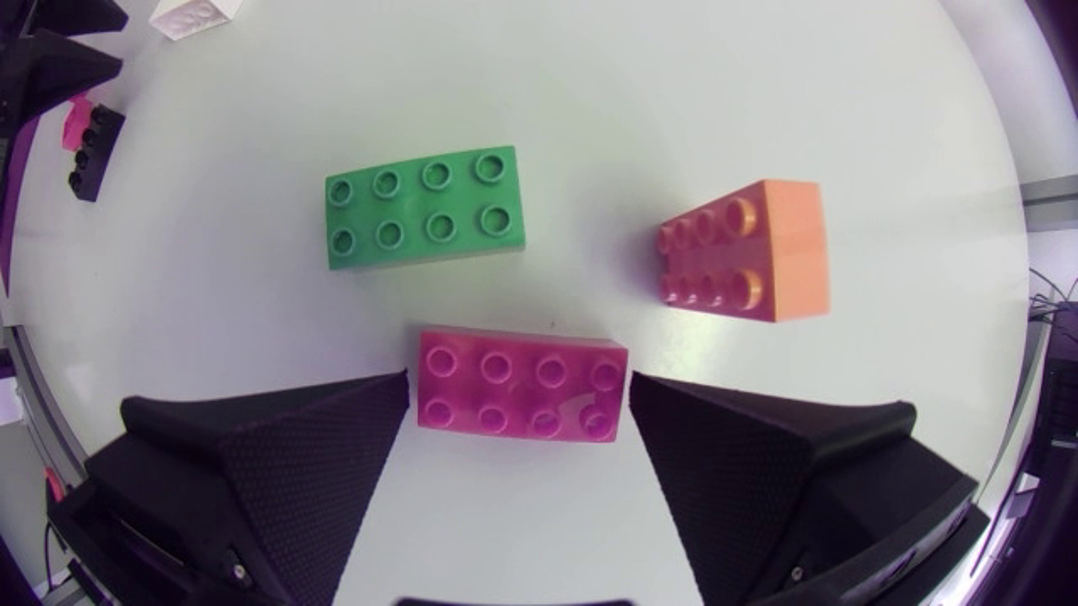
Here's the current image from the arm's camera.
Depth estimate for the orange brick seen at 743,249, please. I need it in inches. 3.1in
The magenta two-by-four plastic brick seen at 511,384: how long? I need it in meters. 0.061m
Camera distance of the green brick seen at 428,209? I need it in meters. 0.111m
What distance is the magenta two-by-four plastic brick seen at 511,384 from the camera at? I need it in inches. 4.3in
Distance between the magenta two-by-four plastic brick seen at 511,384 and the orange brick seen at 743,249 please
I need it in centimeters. 7.3cm
